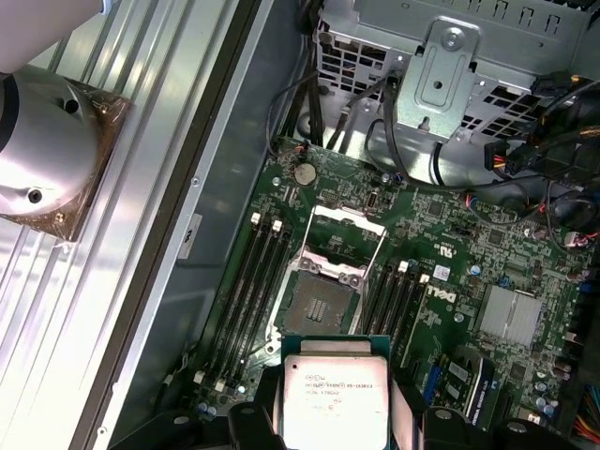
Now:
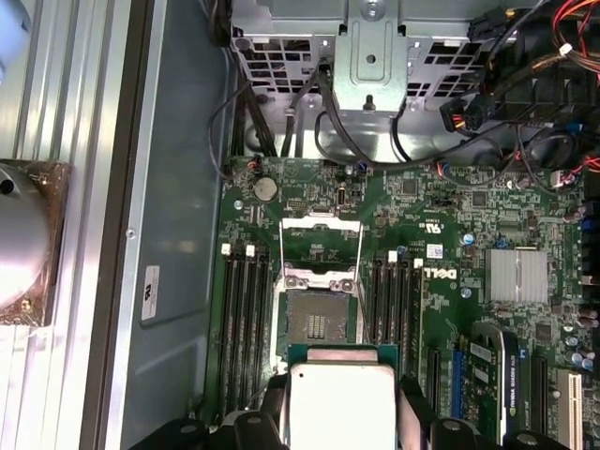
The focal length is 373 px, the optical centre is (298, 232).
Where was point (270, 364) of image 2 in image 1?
[266, 331]
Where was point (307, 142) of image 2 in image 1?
[353, 141]
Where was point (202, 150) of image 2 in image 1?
[260, 123]
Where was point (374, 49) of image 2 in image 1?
[443, 76]
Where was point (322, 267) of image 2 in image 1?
[336, 258]
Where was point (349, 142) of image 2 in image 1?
[394, 154]
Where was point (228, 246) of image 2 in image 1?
[258, 215]
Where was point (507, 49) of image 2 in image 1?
[562, 110]
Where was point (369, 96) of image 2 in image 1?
[427, 118]
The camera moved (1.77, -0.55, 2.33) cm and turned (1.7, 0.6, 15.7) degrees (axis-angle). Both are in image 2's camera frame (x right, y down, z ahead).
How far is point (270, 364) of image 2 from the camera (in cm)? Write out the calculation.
In image 1: (266, 331)
Lens distortion: small
Without the rotation = (266, 331) rotated by (-1.7, -0.6, -15.7) degrees = (292, 348)
Shift in x = 292 - 270 = 22 px
Pixels from centre = 292 - 298 = -6 px
Depth = (focal length · move right - pixels from centre · move ahead) / shift = (373 · 1.77 - (-6) · 2.33) / 22 = (660.21 - (-13.98)) / 22 = 674.19 / 22 = 30.6 cm
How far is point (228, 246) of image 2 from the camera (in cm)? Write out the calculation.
In image 1: (258, 215)
Lens distortion: small
Without the rotation = (258, 215) rotated by (-1.7, -0.6, -15.7) degrees = (253, 238)
Shift in x = 253 - 228 = 25 px
Pixels from centre = 253 - 298 = -45 px
Depth = (focal length · move right - pixels from centre · move ahead) / shift = (373 · 1.77 - (-45) · 2.33) / 25 = (660.21 - (-104.85)) / 25 = 765.06 / 25 = 30.6 cm
